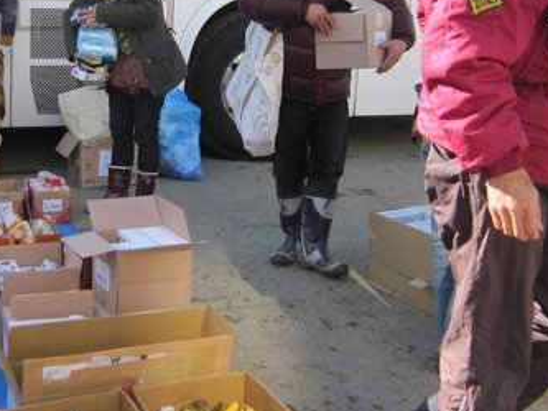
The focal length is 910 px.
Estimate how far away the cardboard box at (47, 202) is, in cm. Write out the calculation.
Opposite edges: (49, 173), (49, 223)
Physical size: about 28.8 cm
Apparent size = 223 - 173 = 50 px
Distance = focal length * physical size / apparent size = 910 * 28.8 / 50 = 524.2 cm
